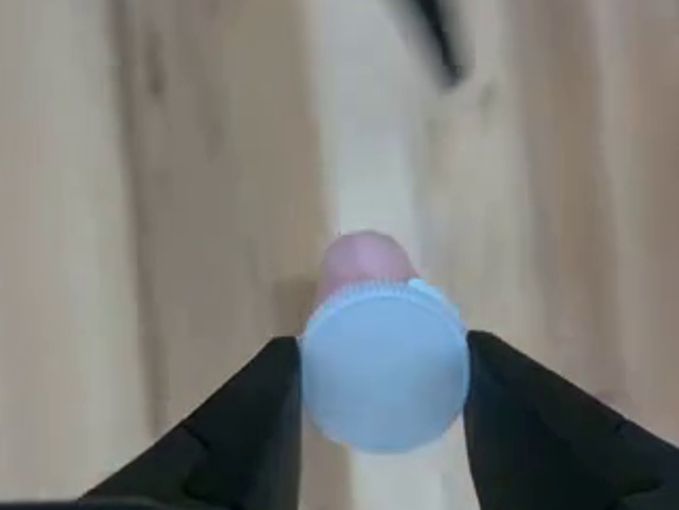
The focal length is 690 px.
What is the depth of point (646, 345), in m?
0.300
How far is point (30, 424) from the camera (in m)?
0.205
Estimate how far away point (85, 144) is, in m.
0.198
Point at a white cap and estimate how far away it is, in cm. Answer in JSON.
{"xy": [383, 337], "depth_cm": 10.0}
